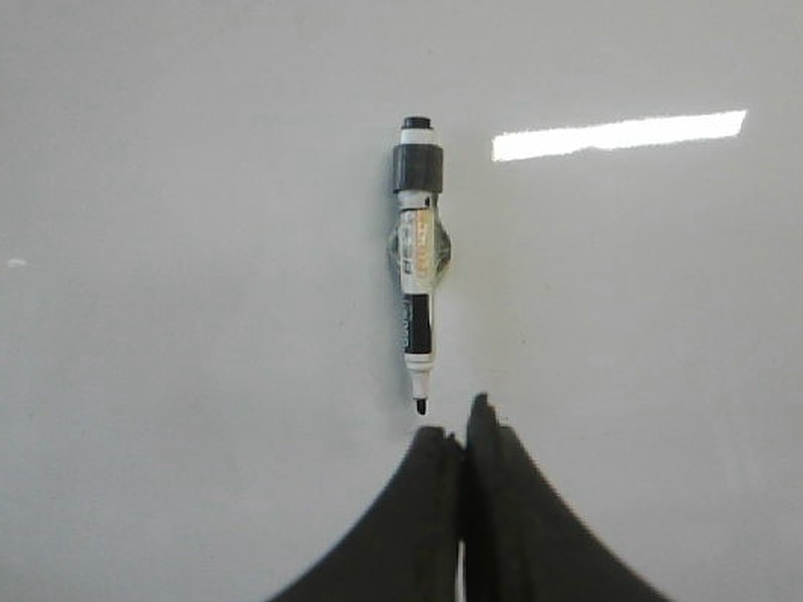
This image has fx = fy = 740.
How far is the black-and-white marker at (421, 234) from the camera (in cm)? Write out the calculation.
Physical size ≈ 13.9 cm
Endpoints: (418, 117), (426, 411)
Size in the image = √((426 − 418)² + (411 − 117)²) = 294 px
Depth = focal length × physical size ÷ size in the image = 740 × 13.9 ÷ 294 = 35.0 cm
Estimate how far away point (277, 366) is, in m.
0.374
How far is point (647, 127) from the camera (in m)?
0.359
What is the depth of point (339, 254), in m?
0.366
